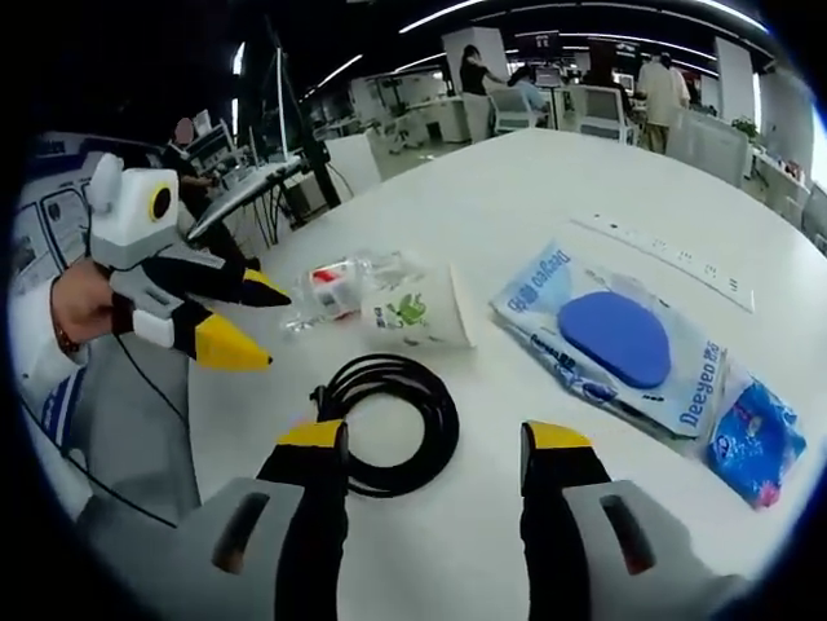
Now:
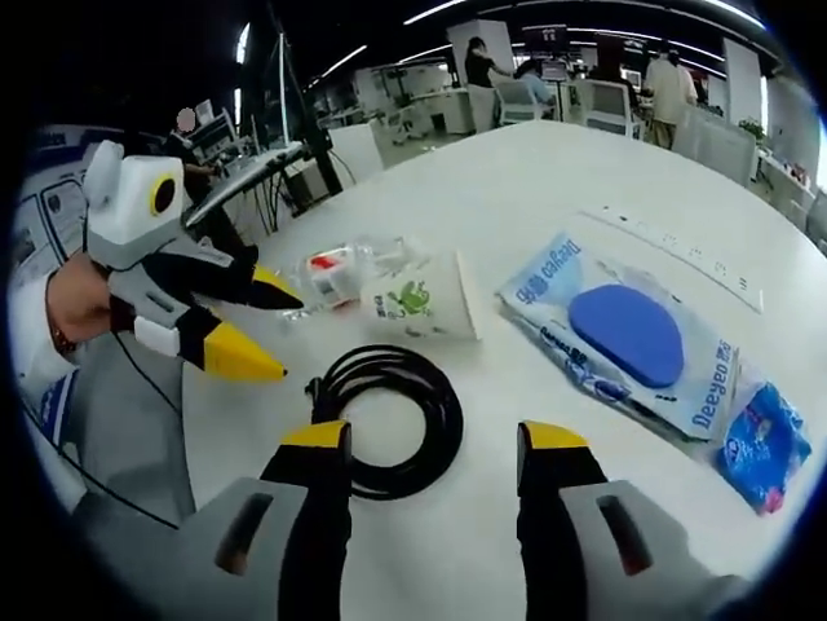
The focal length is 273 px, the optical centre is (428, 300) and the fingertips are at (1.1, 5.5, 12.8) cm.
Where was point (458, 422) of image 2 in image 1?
[455, 424]
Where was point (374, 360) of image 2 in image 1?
[375, 368]
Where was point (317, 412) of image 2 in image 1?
[321, 416]
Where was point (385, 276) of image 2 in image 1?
[384, 289]
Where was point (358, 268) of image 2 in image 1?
[358, 281]
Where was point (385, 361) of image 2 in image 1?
[386, 369]
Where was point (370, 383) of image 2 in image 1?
[371, 389]
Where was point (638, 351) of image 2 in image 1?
[626, 354]
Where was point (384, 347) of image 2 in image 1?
[384, 356]
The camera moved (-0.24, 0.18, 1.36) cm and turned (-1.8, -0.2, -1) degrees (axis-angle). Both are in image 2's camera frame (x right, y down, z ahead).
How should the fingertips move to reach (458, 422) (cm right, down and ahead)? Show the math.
Match in image 1: (455, 424)
Lens distortion: small
With the camera's turn undone = (455, 424) rotated by (1.8, 0.2, 1) degrees = (454, 414)
Parallax in y = 414 - 422 = -8 px, too small to triangulate
Estimated depth: about 16.1 cm
Right of the camera: about 1.9 cm
Down from the camera: about 7.7 cm
Offset = (right, down, depth) - fingertips = (1.9, 7.7, 16.1) - (1.1, 5.5, 12.8) = (0.8, 2.2, 3.3) cm
Between the fingers? no
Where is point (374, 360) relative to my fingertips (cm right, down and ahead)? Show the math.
Match in image 1: (375, 368)
Lens distortion: small
With the camera's turn undone = (375, 368) rotated by (1.8, 0.2, 1) degrees = (375, 358)
Parallax in y = 358 - 360 = -2 px, too small to triangulate
Estimated depth: about 20.2 cm
Right of the camera: about -4.2 cm
Down from the camera: about 4.5 cm
Offset = (right, down, depth) - fingertips = (-4.2, 4.5, 20.2) - (1.1, 5.5, 12.8) = (-5.3, -1.0, 7.4) cm
Between the fingers? no
